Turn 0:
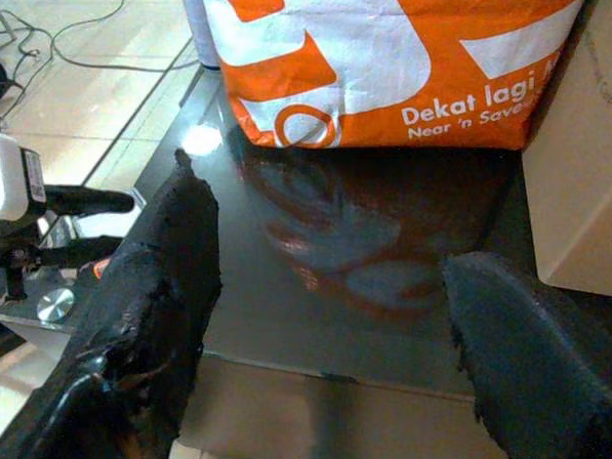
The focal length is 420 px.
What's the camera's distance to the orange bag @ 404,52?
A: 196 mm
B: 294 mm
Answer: B
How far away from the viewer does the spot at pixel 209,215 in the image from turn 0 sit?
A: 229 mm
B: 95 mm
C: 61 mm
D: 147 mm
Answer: B
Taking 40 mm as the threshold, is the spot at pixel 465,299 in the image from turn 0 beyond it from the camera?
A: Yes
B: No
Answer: A
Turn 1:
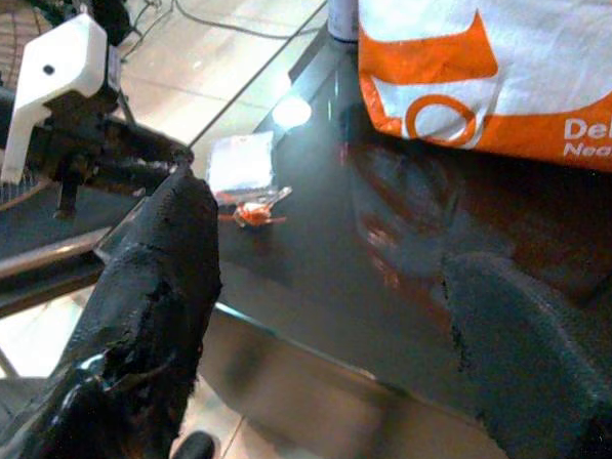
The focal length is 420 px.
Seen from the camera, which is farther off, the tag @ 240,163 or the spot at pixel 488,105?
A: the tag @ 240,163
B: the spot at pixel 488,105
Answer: A
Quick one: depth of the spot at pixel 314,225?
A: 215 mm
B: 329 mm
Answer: B
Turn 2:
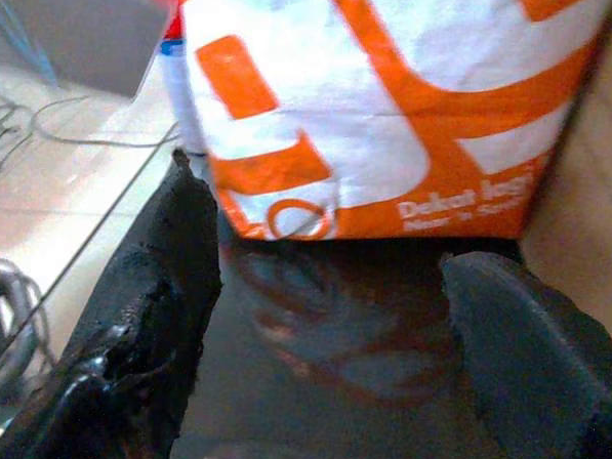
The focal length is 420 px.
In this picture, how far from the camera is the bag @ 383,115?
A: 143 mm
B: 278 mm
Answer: B
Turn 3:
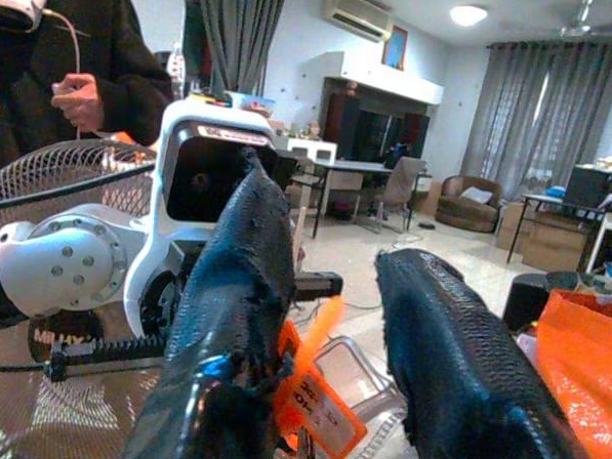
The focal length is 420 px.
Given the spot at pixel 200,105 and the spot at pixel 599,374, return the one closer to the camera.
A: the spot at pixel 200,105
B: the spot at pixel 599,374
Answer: A
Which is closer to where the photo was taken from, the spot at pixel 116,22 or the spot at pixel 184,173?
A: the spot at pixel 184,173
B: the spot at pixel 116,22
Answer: A
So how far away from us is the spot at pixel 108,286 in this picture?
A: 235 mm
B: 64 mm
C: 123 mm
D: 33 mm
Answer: A
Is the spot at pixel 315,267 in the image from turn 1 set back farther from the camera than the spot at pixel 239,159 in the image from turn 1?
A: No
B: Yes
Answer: A
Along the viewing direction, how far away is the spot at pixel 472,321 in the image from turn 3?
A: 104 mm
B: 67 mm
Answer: B
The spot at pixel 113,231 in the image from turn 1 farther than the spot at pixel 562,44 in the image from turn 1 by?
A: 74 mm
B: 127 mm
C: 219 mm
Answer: A
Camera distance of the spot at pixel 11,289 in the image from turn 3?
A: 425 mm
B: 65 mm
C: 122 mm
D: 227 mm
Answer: D
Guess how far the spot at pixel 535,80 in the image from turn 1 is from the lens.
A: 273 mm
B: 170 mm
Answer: A
